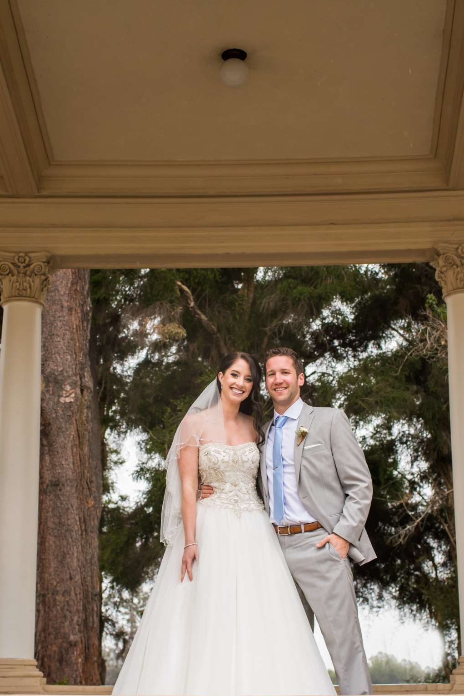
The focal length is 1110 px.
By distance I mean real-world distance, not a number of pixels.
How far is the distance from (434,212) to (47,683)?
37.3ft

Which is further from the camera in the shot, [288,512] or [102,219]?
[102,219]

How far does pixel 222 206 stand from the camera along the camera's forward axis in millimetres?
14939

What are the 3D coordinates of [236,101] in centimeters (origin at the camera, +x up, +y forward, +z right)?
(308, 1389, 6)

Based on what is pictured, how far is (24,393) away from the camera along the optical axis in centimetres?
1464

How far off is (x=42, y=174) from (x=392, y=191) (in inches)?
184

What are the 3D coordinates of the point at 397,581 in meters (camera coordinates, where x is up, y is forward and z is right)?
(-5.44, 25.88, 3.87)

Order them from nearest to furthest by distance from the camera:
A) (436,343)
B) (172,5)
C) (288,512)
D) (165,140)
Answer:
(288,512) < (172,5) < (165,140) < (436,343)

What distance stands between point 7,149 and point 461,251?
6007mm

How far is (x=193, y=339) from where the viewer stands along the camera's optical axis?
1112 inches

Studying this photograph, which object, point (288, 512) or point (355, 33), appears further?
point (355, 33)

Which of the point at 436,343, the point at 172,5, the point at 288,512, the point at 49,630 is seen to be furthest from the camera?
the point at 436,343

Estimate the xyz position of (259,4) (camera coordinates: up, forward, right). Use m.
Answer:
(3.74, 12.15, 0.30)

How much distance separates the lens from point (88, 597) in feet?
71.7

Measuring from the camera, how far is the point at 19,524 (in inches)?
558

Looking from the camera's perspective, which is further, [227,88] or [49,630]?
[49,630]

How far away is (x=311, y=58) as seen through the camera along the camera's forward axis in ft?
42.9

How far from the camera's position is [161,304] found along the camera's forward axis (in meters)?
27.4

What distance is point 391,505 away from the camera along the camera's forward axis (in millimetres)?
25431

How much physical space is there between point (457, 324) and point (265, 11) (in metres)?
4.90

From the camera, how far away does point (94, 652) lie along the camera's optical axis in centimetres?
2160

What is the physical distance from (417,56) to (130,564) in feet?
57.4

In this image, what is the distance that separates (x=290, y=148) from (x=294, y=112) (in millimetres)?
633
